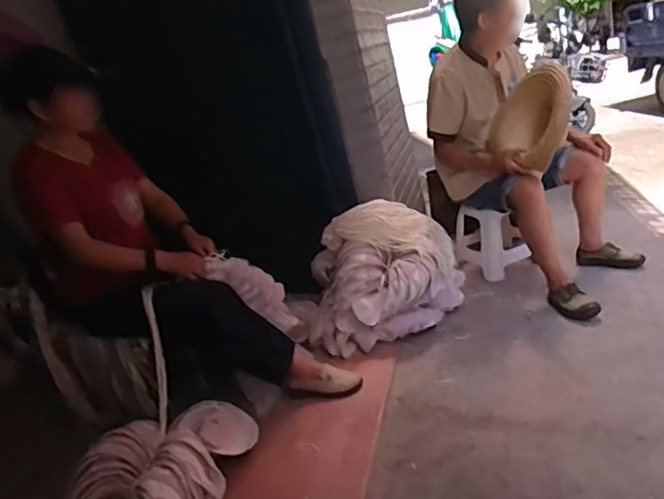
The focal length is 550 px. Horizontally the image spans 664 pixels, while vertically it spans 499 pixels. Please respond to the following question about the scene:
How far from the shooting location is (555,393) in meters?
1.449

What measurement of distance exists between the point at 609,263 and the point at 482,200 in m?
0.573

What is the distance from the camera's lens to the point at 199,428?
152.8 centimetres

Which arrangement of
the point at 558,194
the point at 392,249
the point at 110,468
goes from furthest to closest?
the point at 558,194, the point at 392,249, the point at 110,468

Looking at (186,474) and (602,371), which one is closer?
(186,474)

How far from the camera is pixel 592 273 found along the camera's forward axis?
6.924ft

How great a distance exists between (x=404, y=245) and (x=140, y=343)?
922mm

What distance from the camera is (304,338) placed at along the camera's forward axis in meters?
2.010

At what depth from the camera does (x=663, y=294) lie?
184.4 cm

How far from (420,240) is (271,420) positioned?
0.772m

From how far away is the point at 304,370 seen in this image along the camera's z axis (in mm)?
1631

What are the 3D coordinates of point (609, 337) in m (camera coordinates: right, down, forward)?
(0.886, 0.281, 1.671)

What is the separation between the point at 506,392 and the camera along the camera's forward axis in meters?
1.489

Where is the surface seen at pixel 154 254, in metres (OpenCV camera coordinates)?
(-0.489, 0.017, 1.576)

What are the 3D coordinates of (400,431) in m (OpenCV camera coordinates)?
(0.182, 0.478, 1.410)

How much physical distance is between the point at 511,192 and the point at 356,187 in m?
0.621

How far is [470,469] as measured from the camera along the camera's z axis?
48.56 inches

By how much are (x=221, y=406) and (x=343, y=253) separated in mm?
724

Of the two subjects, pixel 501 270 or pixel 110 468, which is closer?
pixel 110 468

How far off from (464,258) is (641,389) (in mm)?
1145

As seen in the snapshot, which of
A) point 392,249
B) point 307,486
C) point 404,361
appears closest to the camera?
point 307,486

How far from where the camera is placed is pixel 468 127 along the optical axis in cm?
208.4
